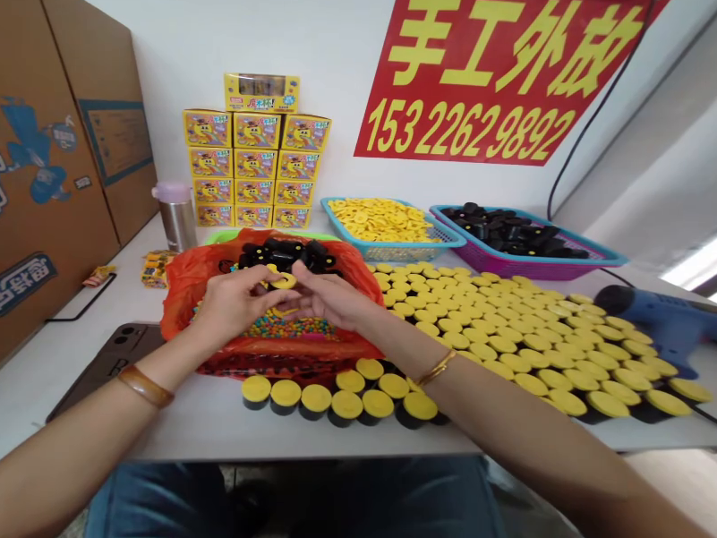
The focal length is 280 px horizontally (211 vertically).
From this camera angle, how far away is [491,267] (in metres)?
0.704

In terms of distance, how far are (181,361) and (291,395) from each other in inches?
5.29

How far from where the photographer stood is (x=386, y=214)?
2.525 ft

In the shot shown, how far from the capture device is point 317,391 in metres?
0.320

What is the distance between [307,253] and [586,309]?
19.13 inches

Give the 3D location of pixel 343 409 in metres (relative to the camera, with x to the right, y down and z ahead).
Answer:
(-0.019, 0.192, 0.314)

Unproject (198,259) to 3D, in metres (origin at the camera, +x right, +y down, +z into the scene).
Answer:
(-0.252, -0.019, 0.407)

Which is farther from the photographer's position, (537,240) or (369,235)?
(537,240)

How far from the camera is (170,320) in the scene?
0.299 m

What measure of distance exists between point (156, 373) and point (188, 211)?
43.6 centimetres

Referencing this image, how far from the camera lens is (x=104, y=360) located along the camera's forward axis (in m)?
0.295

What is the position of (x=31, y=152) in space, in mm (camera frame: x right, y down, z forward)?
(-399, -194, 244)

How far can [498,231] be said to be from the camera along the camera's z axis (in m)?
0.819

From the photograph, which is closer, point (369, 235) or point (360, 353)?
point (360, 353)

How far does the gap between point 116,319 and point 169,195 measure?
12.17 inches

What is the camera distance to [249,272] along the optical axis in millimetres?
270

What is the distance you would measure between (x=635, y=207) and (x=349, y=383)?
1.085m

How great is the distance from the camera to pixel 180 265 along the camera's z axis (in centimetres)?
38.2

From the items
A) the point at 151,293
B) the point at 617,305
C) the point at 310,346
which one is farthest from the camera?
the point at 617,305

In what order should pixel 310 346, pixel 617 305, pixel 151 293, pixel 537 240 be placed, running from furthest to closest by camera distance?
pixel 537 240, pixel 617 305, pixel 151 293, pixel 310 346

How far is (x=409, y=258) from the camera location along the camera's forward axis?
71.7 cm

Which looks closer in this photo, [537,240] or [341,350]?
[341,350]

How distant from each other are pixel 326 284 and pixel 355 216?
0.444m
